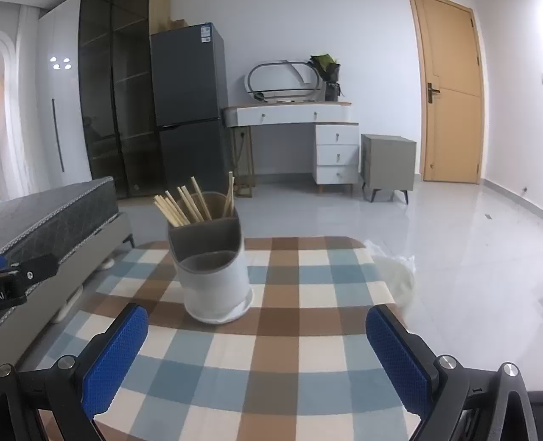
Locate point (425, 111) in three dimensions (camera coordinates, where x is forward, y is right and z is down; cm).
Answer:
(214.2, 155.6, -110.6)

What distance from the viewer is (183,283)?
13.92 inches

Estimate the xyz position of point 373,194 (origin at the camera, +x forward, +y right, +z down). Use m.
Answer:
(1.846, 0.765, -0.198)

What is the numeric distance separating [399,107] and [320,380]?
2.553 metres

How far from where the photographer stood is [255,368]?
301mm

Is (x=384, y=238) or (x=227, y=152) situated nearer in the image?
(x=384, y=238)

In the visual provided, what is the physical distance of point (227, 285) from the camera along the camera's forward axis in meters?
0.353

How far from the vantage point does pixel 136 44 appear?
5.141 ft

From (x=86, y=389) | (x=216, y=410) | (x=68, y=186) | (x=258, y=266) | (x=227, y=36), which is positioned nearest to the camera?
(x=86, y=389)

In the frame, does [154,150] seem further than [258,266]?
Yes

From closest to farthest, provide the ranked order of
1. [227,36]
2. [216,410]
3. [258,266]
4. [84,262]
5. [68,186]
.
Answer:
[216,410] < [258,266] < [84,262] < [68,186] < [227,36]

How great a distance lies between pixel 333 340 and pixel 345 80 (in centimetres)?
232.7

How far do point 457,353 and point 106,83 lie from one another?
9.106 ft

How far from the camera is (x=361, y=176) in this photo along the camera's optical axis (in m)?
2.097

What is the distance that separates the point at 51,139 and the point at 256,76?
2136 millimetres

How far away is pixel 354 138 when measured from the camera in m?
1.874

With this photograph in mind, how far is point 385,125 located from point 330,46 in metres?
0.903

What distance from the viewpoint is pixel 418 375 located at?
0.210 feet

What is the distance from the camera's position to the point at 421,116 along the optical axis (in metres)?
2.166

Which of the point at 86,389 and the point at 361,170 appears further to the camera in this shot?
the point at 361,170

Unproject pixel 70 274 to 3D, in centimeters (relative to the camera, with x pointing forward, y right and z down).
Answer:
(77.3, -77.2, 20.4)

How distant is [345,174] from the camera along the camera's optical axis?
197.7 cm

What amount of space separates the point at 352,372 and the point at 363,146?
1.915 metres
